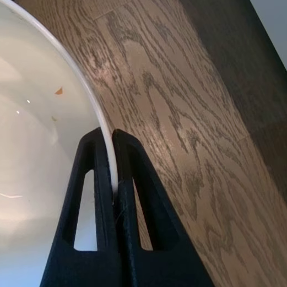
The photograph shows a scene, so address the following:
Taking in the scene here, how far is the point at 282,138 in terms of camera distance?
26.93 inches

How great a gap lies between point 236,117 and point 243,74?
7.5 centimetres

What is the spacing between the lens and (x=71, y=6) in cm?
61.9

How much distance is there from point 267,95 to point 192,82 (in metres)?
0.136

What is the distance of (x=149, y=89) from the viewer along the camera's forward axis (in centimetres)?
64.0

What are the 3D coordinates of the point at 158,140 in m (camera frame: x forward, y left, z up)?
(0.640, -0.024, 0.004)

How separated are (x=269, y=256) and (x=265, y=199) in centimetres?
10.5

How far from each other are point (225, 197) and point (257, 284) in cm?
17.1

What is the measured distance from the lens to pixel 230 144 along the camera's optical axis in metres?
0.665

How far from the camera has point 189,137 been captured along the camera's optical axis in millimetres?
651

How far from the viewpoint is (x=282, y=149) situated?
68.5 centimetres

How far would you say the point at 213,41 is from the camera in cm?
66.3

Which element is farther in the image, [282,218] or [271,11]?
[282,218]

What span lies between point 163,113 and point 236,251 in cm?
28.1

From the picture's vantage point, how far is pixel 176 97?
0.649 metres

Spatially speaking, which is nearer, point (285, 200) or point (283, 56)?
point (283, 56)

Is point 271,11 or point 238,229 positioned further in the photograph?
point 238,229

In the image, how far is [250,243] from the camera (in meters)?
0.675

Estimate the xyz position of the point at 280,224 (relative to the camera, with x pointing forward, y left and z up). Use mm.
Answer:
(687, -242, -148)

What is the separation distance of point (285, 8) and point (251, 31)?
17.2 cm

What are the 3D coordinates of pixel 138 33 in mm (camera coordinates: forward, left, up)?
(640, 11, 194)
